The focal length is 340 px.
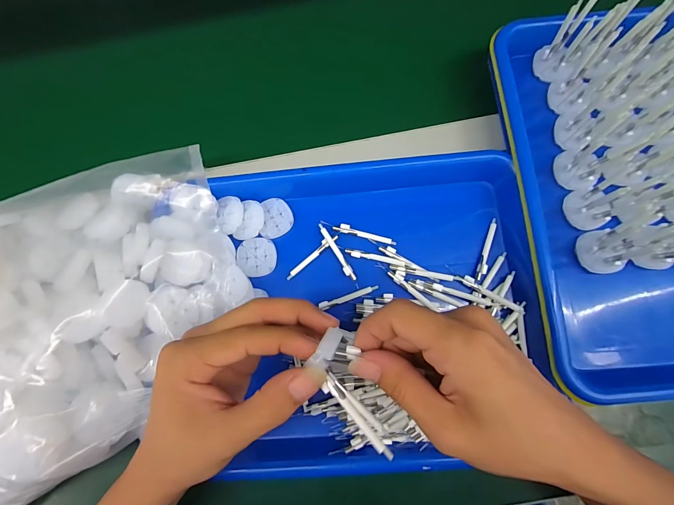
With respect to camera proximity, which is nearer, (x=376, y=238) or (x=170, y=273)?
(x=170, y=273)

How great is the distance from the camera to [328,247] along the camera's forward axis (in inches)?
12.15

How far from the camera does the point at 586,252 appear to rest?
0.923ft

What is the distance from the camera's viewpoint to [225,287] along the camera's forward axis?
10.74 inches

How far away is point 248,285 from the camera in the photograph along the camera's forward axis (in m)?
0.292

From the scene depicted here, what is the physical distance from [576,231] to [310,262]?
232 millimetres

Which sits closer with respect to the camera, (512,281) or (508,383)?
(508,383)

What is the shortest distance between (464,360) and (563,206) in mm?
216

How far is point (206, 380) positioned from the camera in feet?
0.611

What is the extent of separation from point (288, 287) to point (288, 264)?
2.1 cm

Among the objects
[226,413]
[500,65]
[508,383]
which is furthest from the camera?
[500,65]

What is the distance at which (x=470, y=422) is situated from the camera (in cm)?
16.3

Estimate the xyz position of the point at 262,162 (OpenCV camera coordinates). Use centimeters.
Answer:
(-7.4, -8.9, 33.4)

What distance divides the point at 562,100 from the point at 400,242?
0.648ft

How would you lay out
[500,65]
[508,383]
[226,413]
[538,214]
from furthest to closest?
[500,65] → [538,214] → [226,413] → [508,383]

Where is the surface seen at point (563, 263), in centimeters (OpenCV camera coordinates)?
(19.6, 0.9, 29.3)

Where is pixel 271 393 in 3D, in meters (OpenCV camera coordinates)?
(-0.034, 0.074, 0.177)

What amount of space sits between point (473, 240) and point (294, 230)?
0.164 metres

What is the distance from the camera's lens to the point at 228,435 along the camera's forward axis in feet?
0.589

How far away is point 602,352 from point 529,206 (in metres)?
0.133

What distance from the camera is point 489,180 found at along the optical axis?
12.07 inches

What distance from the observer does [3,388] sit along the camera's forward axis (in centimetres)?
21.2

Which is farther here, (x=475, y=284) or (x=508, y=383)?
(x=475, y=284)
